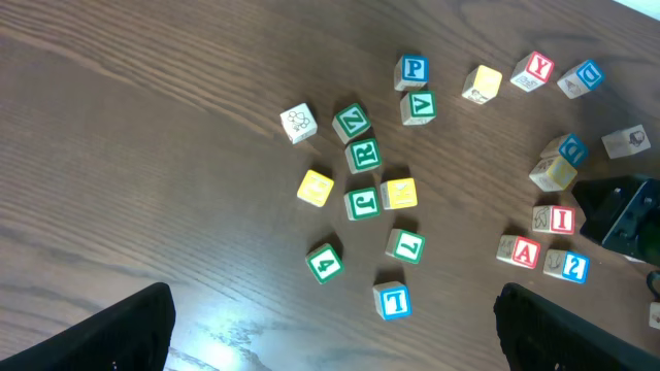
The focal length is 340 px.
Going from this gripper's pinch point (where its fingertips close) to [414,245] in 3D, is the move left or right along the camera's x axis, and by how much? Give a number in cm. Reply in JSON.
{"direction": "right", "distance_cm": 8.8}

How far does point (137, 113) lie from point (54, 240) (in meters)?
0.16

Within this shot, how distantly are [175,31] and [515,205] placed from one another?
1.475 feet

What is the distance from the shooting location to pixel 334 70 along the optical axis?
397 millimetres

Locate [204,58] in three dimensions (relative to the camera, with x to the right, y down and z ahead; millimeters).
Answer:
(-145, -145, 380)

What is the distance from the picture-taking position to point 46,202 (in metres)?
0.35

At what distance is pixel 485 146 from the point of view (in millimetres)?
409

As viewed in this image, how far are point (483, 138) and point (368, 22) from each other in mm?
200

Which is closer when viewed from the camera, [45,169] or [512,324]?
[512,324]

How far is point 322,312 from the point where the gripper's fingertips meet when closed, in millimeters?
292

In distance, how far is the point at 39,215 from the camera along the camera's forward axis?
0.34 metres

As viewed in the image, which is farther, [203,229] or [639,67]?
[639,67]

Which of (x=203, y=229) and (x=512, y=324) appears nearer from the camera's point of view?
(x=512, y=324)

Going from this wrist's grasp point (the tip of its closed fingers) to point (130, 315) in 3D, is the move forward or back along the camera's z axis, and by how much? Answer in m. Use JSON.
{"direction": "back", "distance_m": 0.017}

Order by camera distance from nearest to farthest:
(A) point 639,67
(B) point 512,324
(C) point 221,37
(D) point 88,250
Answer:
(B) point 512,324, (D) point 88,250, (C) point 221,37, (A) point 639,67

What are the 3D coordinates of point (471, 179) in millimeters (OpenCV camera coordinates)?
(168, -7, 403)

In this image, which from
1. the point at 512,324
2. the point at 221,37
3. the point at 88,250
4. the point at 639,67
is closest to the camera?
the point at 512,324

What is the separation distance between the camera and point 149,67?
37.2 cm

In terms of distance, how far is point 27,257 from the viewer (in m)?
0.34

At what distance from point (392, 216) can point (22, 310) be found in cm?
39.6

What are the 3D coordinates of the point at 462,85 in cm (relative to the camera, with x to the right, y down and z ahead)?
(16.2, -12.5, 41.4)

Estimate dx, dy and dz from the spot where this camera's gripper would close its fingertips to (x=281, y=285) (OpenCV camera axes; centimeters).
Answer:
(-5.5, 7.6, 27.0)

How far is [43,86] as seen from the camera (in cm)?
35.8

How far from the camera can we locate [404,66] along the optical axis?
37.6 cm

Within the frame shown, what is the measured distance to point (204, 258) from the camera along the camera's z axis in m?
0.36

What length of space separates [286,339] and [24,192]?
0.32 metres

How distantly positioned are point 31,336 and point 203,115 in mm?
282
